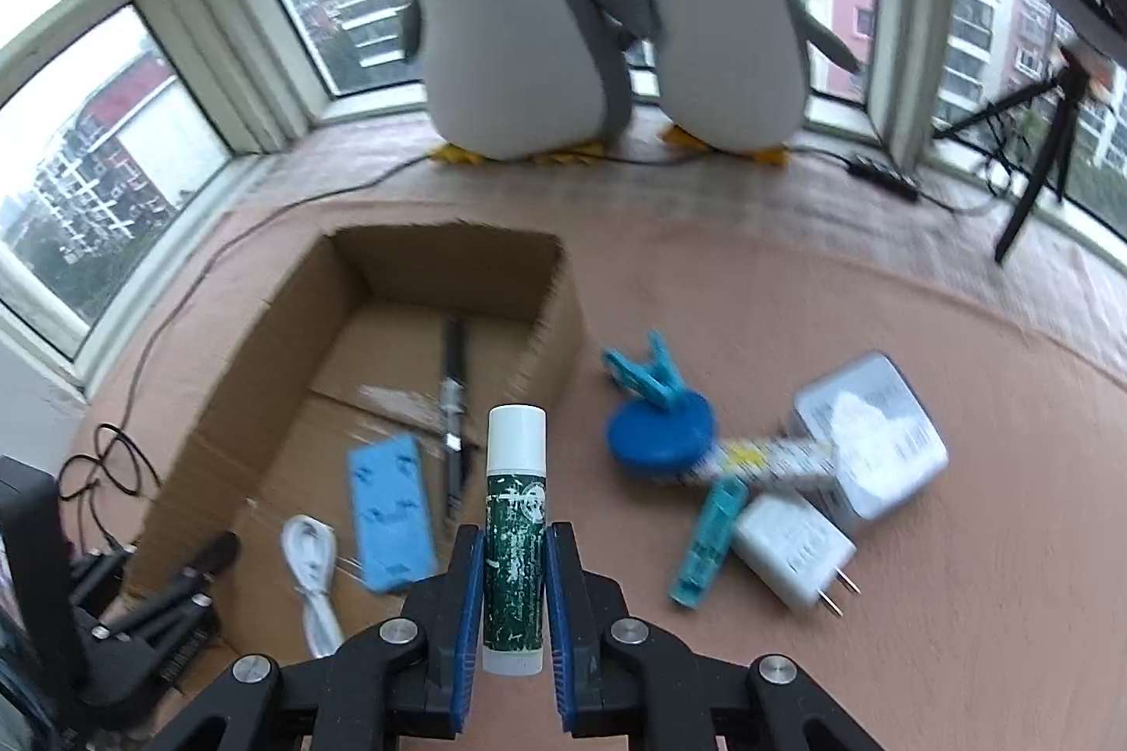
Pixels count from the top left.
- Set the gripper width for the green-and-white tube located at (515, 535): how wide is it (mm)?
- roughly 14 mm
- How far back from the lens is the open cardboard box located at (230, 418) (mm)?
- Around 243 mm.
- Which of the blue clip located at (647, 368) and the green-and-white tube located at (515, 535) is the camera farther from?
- Probably the blue clip.
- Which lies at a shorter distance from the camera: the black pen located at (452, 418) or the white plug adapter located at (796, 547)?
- The white plug adapter, I think.
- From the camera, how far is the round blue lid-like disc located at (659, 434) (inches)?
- 8.0 in.
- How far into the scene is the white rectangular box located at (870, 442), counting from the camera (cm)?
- The camera is 17.1 cm from the white rectangular box located at (870, 442).
